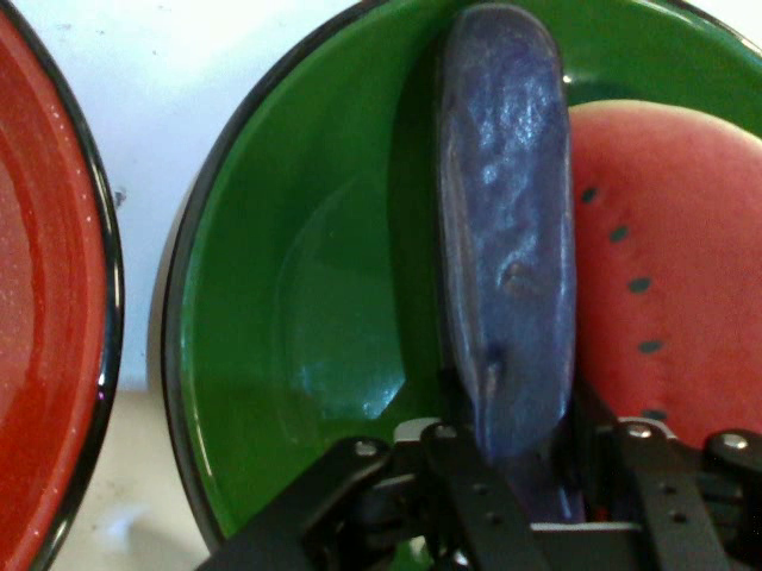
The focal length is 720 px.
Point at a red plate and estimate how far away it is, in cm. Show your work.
Location: (42, 357)
Endpoints: (61, 76), (61, 544)
Apparent span = 544 - 76 = 468 px
Real span: about 11.0 cm
Distance from the camera = focal length * real span / apparent span = 720 * 11.0 / 468 = 16.9 cm
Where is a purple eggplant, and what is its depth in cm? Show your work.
Location: (507, 226)
Endpoints: (442, 266), (574, 261)
Apparent span = sqrt((574 - 442)^2 + (266 - 261)^2) = 132 px
Real span: about 3.2 cm
Distance from the camera = focal length * real span / apparent span = 720 * 3.2 / 132 = 17.5 cm
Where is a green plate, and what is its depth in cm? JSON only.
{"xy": [255, 357], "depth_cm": 19.6}
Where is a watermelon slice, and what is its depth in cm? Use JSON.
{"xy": [655, 250], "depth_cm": 20.5}
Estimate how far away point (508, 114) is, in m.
0.175
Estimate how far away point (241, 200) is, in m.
0.191
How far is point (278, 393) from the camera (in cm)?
19.9
